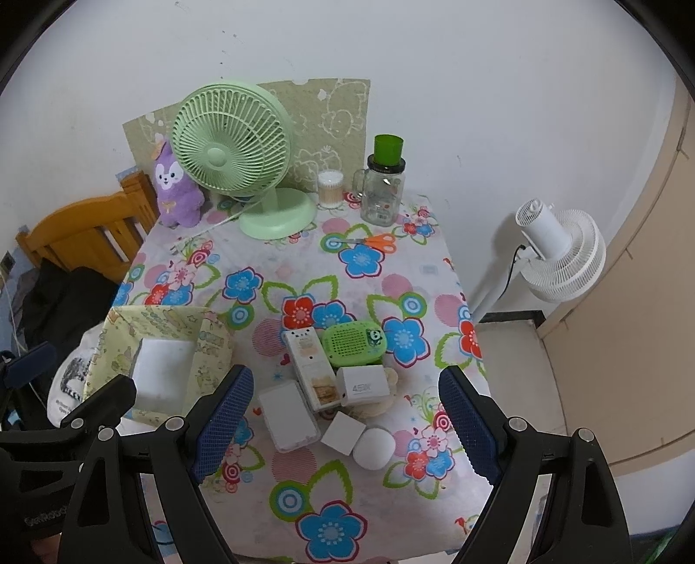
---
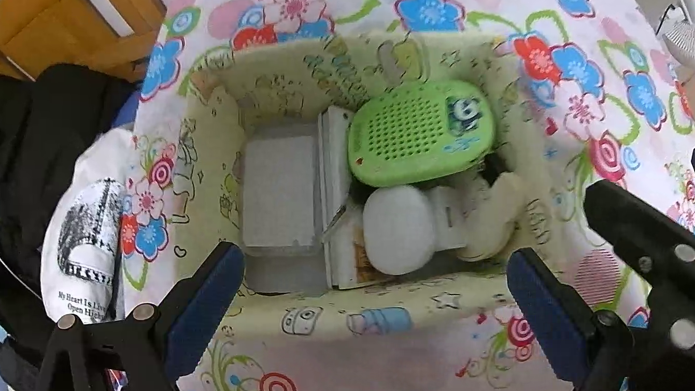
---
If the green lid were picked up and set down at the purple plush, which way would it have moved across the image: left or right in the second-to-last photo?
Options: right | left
left
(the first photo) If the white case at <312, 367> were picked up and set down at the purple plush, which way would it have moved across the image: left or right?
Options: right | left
left
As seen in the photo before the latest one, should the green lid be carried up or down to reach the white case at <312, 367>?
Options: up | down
down
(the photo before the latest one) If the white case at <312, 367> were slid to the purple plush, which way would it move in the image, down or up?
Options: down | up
up
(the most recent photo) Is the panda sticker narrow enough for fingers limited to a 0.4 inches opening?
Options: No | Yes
No
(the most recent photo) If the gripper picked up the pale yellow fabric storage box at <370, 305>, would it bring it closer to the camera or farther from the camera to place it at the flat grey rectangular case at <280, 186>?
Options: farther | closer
farther
